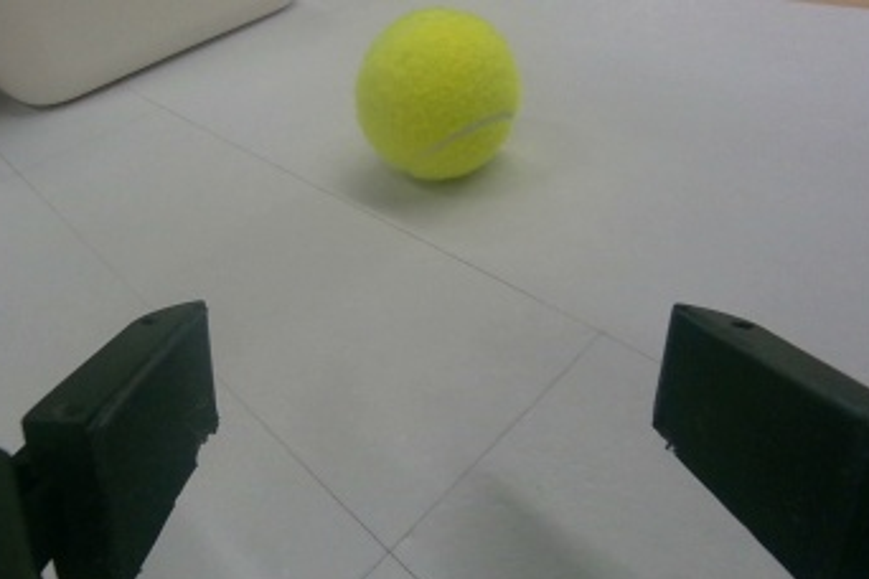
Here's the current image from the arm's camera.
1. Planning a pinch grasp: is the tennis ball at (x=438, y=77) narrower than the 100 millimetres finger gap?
yep
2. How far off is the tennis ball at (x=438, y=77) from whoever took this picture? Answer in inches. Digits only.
7.8
